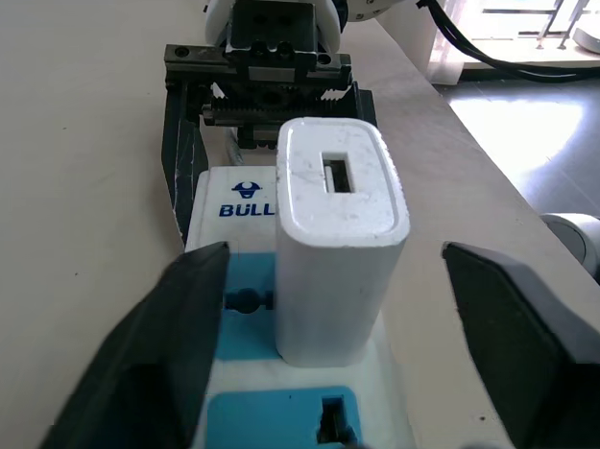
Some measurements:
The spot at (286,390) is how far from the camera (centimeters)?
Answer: 8.7 cm.
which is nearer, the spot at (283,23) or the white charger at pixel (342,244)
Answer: The white charger at pixel (342,244).
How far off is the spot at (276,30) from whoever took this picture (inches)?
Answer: 5.7 in.
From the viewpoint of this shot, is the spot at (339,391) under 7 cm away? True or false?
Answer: False.
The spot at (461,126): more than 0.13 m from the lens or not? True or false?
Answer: True.
